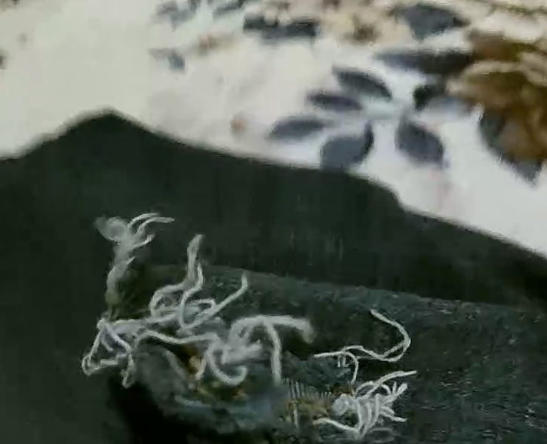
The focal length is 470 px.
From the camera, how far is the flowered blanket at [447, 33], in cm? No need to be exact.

22cm

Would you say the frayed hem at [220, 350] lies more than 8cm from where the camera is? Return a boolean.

True

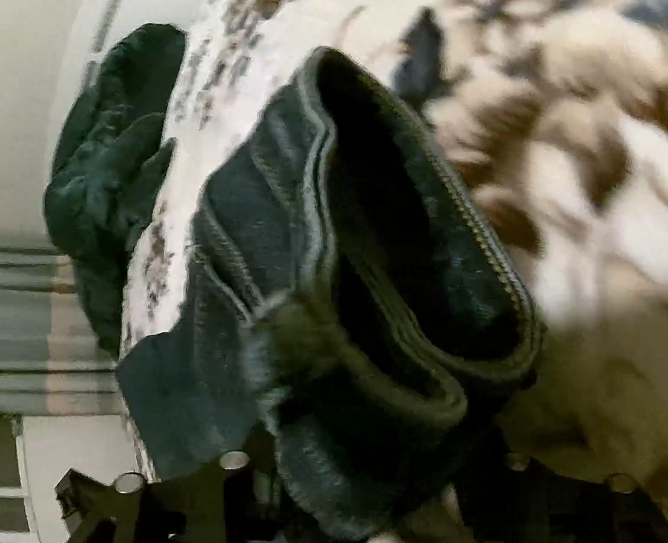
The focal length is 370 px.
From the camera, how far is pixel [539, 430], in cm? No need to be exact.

9cm

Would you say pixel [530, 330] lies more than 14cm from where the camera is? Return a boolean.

False

